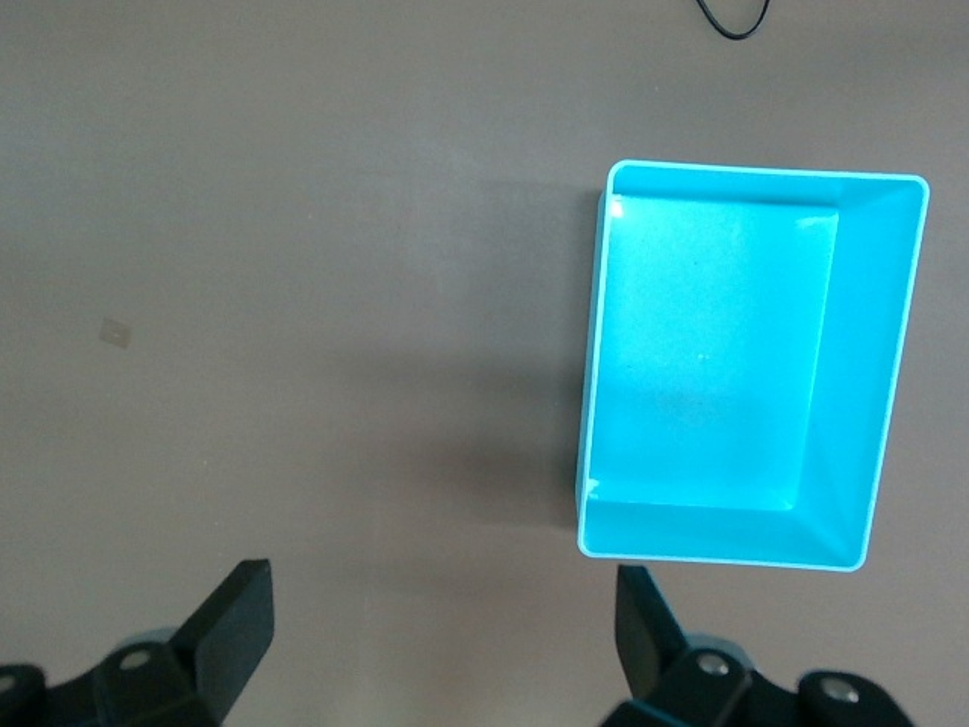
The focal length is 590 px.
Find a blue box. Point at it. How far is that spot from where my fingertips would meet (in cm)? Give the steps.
Where the fingertips would meet: pixel (449, 579), depth ≈ 16.4 cm
Blue box: pixel (751, 288), depth ≈ 54.5 cm
Ahead = object depth - fingertip depth = 54.5 - 16.4 = 38.1 cm
Right of the fingertips ≈ 25.7 cm
Down from the fingertips ≈ -13.2 cm
Total distance = √(ahead² + right² + down²) = √(38.1² + 25.7² + (-13.2)²) = 47.8 cm
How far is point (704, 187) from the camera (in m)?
0.494
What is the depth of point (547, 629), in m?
0.611
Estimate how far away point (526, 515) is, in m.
0.591
